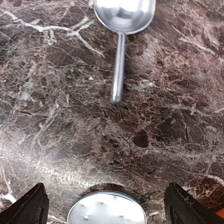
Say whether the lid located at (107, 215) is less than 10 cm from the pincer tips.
yes

